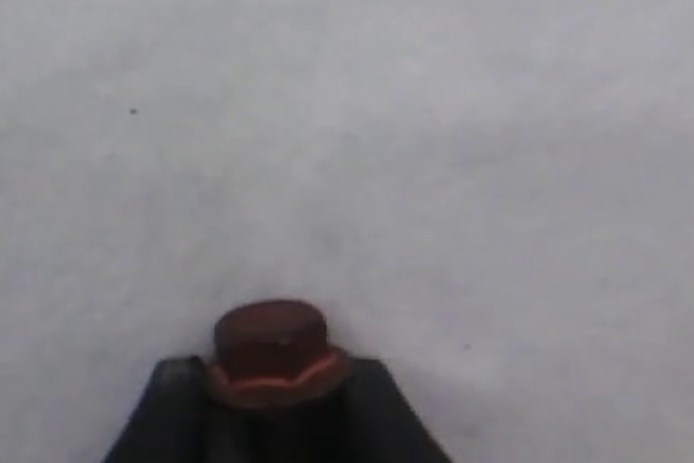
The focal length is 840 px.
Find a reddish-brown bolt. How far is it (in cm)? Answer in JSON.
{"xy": [270, 342], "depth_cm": 10.3}
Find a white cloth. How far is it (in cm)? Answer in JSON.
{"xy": [223, 44], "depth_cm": 10.8}
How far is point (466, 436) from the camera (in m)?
0.116
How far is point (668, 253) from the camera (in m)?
0.112
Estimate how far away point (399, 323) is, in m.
0.114
